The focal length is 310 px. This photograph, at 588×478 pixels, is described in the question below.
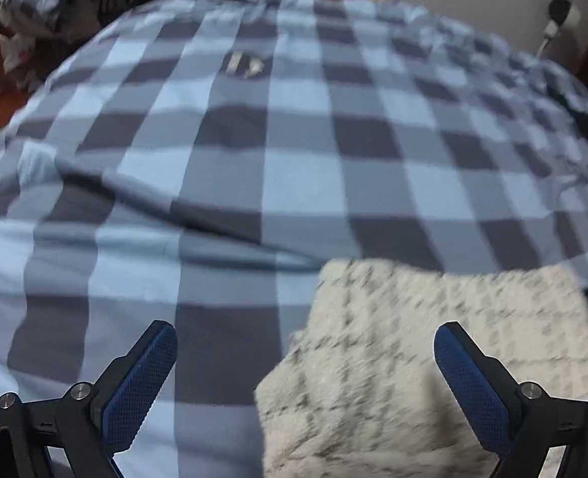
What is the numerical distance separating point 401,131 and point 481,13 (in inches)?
76.83

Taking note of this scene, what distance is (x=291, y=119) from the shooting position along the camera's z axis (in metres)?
0.343

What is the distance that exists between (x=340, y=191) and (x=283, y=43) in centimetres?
33.4

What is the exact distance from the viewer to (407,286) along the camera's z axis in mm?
174

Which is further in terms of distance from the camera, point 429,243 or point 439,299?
point 429,243

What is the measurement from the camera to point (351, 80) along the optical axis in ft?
1.347

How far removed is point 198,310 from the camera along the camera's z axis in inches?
8.59

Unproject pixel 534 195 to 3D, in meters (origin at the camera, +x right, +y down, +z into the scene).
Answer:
(0.346, -0.062, 0.345)

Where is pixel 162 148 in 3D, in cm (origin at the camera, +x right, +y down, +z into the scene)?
(-14.0, -9.5, 29.9)

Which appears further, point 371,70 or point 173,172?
point 371,70

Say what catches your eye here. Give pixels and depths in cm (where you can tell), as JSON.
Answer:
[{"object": "cream fleece garment", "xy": [427, 351]}, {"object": "checked bedcover", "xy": [251, 144], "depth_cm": 31.3}]

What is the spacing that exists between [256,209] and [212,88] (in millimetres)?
209

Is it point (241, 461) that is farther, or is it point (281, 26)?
point (281, 26)

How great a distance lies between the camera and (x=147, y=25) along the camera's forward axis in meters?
0.462

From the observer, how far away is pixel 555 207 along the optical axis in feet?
1.117

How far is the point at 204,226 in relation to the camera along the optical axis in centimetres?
25.1

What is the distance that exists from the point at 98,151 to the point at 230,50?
0.271 metres

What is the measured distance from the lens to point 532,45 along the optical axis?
136.8cm
